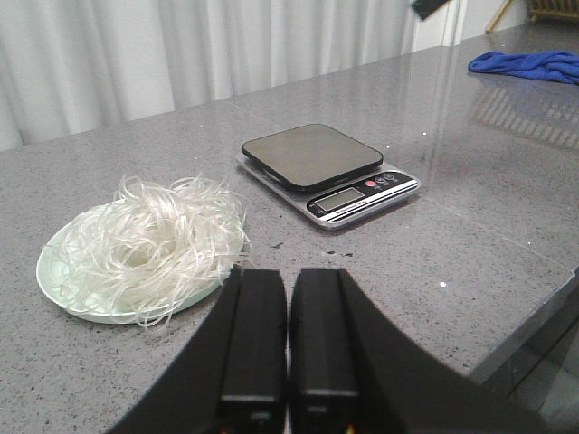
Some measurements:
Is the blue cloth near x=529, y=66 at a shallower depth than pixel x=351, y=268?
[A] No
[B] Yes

A

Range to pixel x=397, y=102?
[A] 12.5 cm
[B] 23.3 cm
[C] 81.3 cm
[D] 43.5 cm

C

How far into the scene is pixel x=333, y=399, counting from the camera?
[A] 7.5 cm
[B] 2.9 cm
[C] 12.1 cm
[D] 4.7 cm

A

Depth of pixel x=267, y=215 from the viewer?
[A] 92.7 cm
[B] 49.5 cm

B

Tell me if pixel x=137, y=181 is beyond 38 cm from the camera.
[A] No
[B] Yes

B

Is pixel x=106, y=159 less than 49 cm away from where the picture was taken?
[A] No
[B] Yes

A

